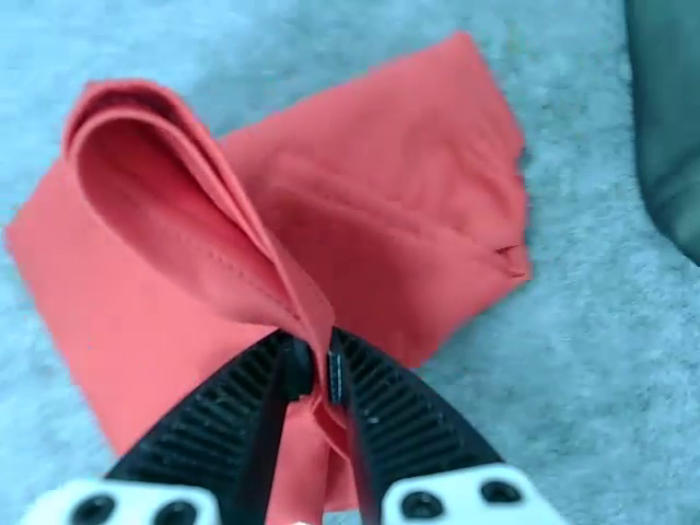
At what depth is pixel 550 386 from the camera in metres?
0.216

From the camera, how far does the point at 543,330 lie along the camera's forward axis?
0.700 feet

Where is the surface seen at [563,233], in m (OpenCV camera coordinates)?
(0.096, -0.010, 0.210)

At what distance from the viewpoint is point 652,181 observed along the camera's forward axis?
207 mm

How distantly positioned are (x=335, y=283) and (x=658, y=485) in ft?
0.566

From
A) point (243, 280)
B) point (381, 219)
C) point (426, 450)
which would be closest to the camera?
point (426, 450)

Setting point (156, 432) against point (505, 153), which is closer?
point (156, 432)

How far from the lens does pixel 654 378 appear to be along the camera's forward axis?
217 millimetres

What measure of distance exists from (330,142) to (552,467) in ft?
0.557

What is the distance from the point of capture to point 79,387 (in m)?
0.209

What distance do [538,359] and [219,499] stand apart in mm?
173

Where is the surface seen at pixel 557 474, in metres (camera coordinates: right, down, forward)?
(0.097, 0.095, 0.220)

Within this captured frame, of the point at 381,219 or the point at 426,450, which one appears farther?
the point at 381,219

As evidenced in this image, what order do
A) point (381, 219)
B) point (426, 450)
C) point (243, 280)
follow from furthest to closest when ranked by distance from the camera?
point (381, 219) > point (243, 280) > point (426, 450)

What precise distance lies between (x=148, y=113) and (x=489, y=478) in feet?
0.316

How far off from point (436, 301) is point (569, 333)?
6.1 cm

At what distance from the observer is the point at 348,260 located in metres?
0.195

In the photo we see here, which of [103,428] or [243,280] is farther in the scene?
[103,428]

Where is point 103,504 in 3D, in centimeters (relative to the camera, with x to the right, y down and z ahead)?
(-3.4, 3.6, 7.3)

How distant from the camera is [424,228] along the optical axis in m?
0.200

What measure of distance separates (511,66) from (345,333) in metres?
0.143

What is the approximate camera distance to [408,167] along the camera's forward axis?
20.2 cm

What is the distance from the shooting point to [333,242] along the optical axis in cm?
19.4
